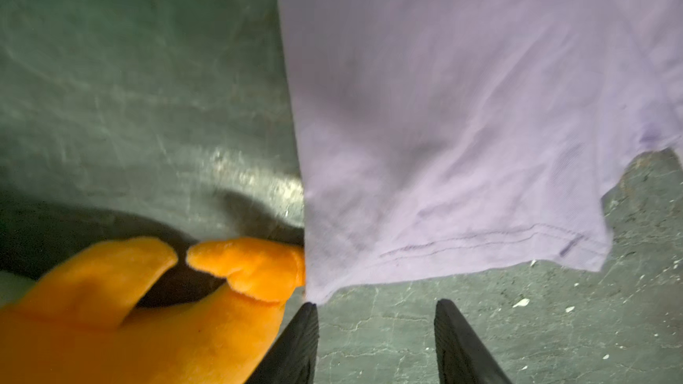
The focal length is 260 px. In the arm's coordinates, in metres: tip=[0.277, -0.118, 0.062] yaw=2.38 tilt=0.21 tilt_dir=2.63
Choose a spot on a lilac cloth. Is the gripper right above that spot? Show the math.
Lilac cloth: pixel (488, 70)
Going straight down, the gripper lands at: (354, 232)
Gap right in the image: about 0.063 m
Gap up in the image: about 0.076 m
Image right, in the arm's axes = (cos(yaw), sin(yaw)) = (cos(2.38), sin(2.38)) = (-0.724, 0.690)
Image up, in the arm's axes = (-sin(yaw), cos(yaw)) = (-0.690, -0.724)
Move = gap right * image right + gap up * image up = 0.063 * (-0.724, 0.690) + 0.076 * (-0.690, -0.724) = (-0.098, -0.012) m
Target = tip + move = (0.277, -0.118) + (-0.098, -0.012) = (0.179, -0.130) m
Distance to move = sqrt((-0.098)^2 + (-0.012)^2) = 0.099 m
Lined up (within 0.02 m)? 0.099 >= 0.02, so no
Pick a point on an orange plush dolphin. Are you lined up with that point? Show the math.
Orange plush dolphin: pixel (92, 357)
Going straight down, the gripper lands at: (354, 232)
Gap right in the image: about -0.105 m
Gap up in the image: about -0.017 m
Image right, in the arm's axes = (cos(yaw), sin(yaw)) = (cos(2.38), sin(2.38)) = (-0.724, 0.690)
Image up, in the arm's axes = (-sin(yaw), cos(yaw)) = (-0.690, -0.724)
Move = gap right * image right + gap up * image up = -0.105 * (-0.724, 0.690) + (-0.017) * (-0.690, -0.724) = (0.088, -0.060) m
Target = tip + move = (0.277, -0.118) + (0.088, -0.060) = (0.365, -0.178) m
Distance to move = sqrt(0.088^2 + (-0.060)^2) = 0.107 m
Lined up (within 0.02 m)? 0.107 >= 0.02, so no
